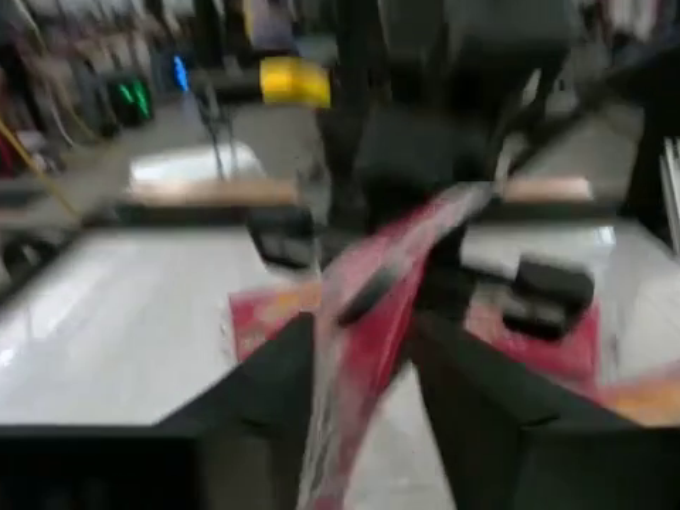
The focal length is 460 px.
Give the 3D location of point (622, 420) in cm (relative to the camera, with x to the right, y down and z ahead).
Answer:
(3.6, 2.1, 6.0)

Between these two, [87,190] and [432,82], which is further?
[87,190]

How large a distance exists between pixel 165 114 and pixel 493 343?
5.379 m

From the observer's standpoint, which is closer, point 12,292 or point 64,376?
point 64,376

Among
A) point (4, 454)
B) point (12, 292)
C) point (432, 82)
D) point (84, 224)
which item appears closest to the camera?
point (4, 454)

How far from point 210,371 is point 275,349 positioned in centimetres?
32.8

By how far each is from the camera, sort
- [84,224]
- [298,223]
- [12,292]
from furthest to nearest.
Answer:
[84,224]
[12,292]
[298,223]

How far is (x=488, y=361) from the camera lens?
0.078m

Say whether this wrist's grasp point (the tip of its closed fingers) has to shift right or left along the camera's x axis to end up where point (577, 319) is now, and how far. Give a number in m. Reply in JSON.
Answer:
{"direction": "right", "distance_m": 0.105}

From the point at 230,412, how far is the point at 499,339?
357 mm

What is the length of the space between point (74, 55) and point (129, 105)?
2.072 feet

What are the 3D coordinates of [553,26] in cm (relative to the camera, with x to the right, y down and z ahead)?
(9.6, -10.4, 21.0)

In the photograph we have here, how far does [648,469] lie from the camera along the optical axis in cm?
3.9

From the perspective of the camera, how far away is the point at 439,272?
23.9 cm

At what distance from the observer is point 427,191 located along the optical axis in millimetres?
203

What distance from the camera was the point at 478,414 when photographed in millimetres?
72

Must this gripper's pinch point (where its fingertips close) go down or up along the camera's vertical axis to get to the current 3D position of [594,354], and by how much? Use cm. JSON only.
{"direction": "down", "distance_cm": 5.8}

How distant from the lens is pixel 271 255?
267 mm

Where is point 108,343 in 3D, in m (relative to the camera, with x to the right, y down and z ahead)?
(-0.218, 0.083, 0.422)

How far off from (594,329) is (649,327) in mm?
63

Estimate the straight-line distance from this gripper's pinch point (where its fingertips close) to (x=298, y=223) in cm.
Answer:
15.7

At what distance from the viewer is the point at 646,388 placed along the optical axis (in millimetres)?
324

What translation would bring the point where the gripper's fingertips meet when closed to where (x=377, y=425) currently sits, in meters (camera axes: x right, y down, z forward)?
(0.020, 0.103, 0.222)

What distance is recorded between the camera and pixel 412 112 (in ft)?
0.748

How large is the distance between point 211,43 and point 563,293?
971 millimetres

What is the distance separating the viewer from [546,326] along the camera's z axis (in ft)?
0.727

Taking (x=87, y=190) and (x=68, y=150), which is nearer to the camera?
(x=87, y=190)
